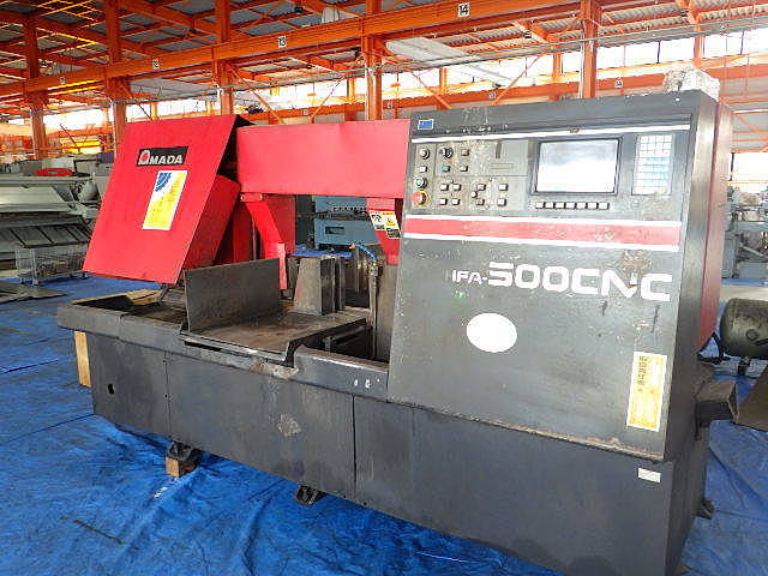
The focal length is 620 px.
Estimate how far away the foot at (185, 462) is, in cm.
289.4
